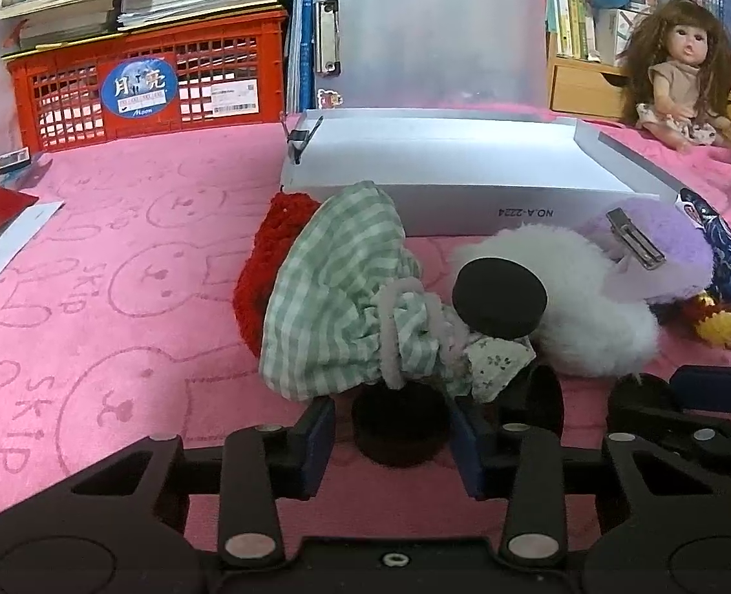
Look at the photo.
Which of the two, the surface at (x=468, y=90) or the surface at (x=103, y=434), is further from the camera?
The surface at (x=468, y=90).
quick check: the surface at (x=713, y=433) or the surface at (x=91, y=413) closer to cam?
The surface at (x=713, y=433).
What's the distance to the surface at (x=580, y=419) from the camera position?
Approximately 6.7 in.
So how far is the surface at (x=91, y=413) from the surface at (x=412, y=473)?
Approximately 5.2 in.
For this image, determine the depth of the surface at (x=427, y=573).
Approximately 2.2 in.
